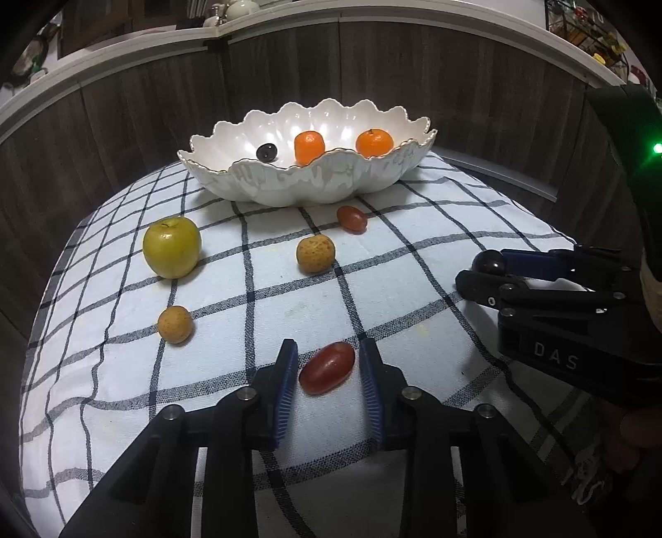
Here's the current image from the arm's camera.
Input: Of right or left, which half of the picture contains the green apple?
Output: left
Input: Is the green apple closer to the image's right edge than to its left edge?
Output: no
